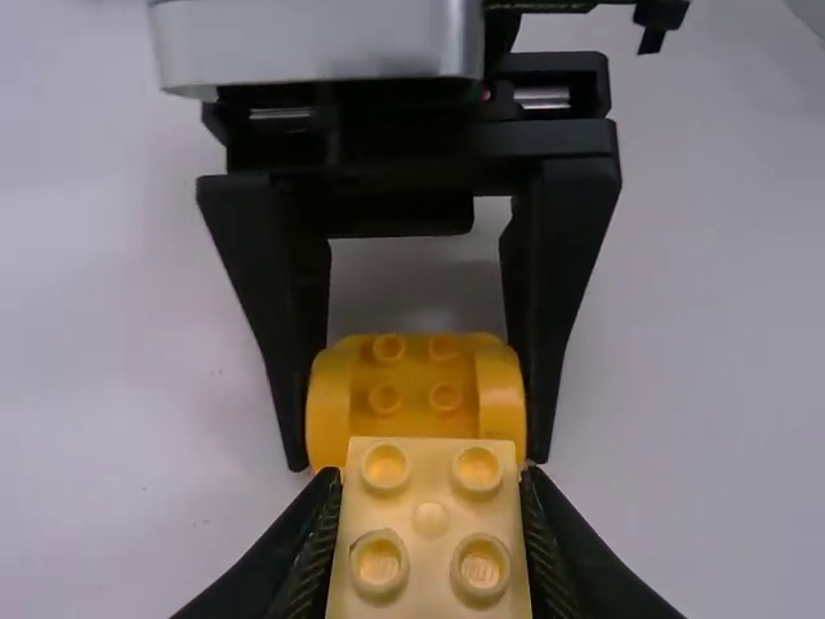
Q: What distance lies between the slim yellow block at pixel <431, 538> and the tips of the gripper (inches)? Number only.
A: 0.3
